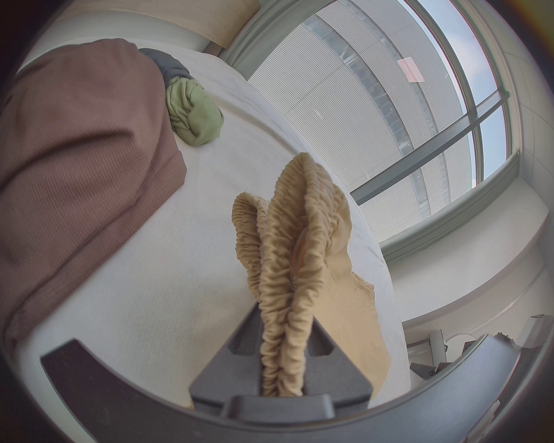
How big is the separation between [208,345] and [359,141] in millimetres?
1426

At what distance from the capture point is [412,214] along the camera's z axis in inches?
50.64

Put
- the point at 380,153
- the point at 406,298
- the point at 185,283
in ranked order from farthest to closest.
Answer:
1. the point at 406,298
2. the point at 380,153
3. the point at 185,283

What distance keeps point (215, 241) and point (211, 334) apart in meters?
0.084

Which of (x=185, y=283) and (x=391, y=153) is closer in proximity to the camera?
(x=185, y=283)

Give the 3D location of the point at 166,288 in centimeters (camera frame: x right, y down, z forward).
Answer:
(-8.2, 4.9, 8.8)

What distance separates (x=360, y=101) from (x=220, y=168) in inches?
49.70

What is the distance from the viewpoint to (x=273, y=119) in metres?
0.578

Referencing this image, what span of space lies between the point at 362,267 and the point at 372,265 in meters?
0.213

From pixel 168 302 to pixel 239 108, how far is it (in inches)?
17.48

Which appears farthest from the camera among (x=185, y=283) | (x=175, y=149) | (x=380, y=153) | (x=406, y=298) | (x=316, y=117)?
(x=406, y=298)

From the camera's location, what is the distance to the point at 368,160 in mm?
1144

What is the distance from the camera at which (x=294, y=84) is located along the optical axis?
823 mm

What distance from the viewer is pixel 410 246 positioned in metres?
1.390

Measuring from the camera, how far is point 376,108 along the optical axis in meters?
0.840

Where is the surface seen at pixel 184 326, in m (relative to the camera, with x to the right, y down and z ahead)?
(-0.068, 0.076, 0.083)

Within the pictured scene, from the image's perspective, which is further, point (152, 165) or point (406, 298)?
point (406, 298)

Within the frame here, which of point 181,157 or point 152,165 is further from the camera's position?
point 181,157

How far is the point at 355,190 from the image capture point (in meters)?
1.341

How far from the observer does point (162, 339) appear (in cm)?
6.8

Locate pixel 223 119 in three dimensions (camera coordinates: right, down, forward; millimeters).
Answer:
(-86, -164, 201)

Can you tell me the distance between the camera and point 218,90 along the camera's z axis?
31.8 centimetres

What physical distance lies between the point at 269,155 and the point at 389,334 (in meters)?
0.692
